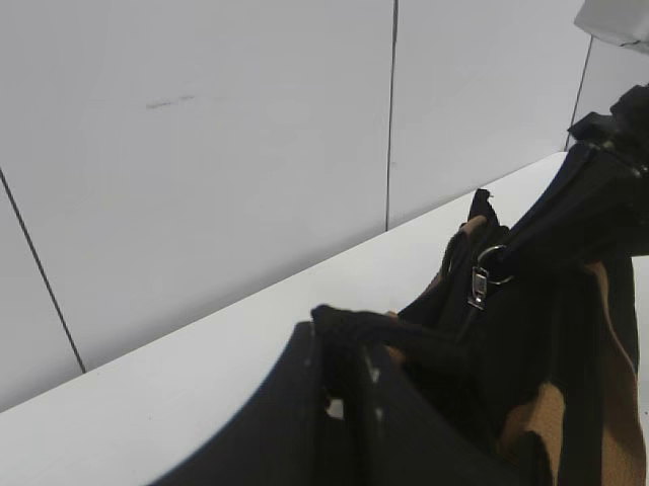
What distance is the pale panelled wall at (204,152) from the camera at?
Somewhere near 41.9 cm.
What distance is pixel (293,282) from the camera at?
Somewhere near 51.1 cm.
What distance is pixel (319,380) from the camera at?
Somewhere near 9.3 cm.
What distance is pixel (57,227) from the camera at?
Somewhere near 37.5 cm.
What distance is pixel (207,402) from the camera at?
Somewhere near 38.6 cm.
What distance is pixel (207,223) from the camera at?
Somewhere near 45.1 cm.
